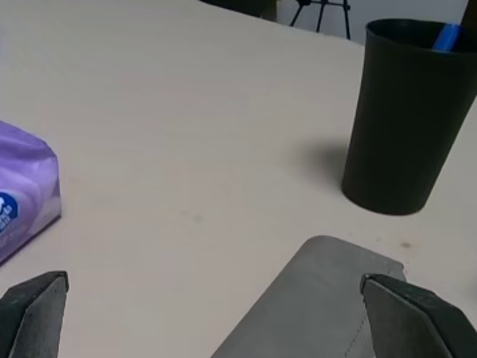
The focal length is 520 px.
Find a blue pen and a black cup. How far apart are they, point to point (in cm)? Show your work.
Blue pen: pixel (447, 39), depth ≈ 33.8 cm
Black cup: pixel (420, 89), depth ≈ 30.2 cm
Gap across the image ≈ 5.5 cm
Depth gap = 33.8 − 30.2 = 3.6 cm
Straight-line distance = √(gap across the image² + depth gap²) = √(5.5² + 3.6²) = 6.6 cm
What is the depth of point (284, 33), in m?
0.76
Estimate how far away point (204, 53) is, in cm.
65.6
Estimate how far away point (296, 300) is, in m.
0.24
